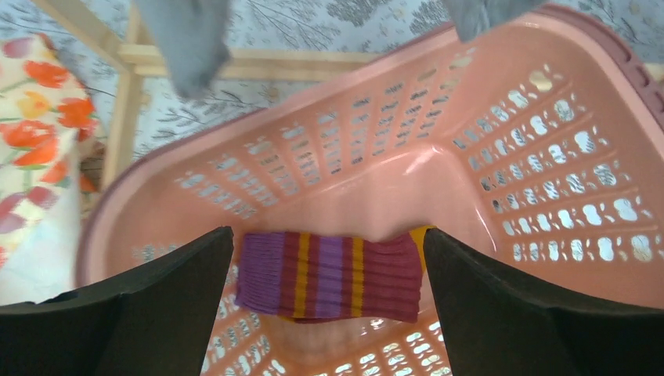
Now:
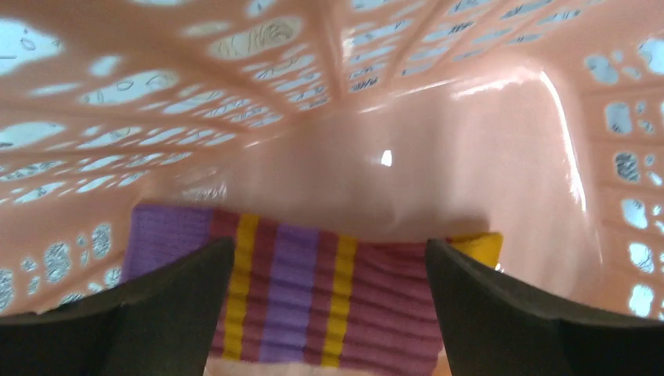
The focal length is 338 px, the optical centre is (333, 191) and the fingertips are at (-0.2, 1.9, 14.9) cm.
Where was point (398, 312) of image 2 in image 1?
[392, 275]
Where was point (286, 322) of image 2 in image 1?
[329, 288]
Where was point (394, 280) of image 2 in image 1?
[387, 257]
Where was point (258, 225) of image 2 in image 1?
[310, 237]
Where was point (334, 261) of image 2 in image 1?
[352, 252]
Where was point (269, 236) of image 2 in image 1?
[316, 241]
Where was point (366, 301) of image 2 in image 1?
[373, 271]
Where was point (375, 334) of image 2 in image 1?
[380, 290]
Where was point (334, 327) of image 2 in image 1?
[356, 289]
